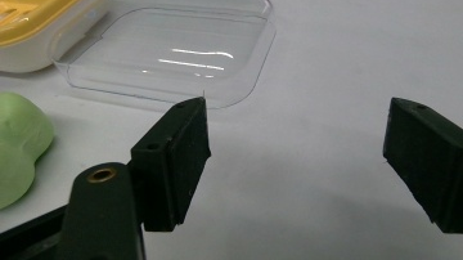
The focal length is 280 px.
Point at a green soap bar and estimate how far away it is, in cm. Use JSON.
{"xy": [25, 124], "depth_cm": 12.7}
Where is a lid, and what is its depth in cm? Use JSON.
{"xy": [176, 44], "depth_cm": 19.9}
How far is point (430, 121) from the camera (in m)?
0.08
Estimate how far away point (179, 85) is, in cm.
17.1
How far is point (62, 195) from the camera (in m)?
0.13
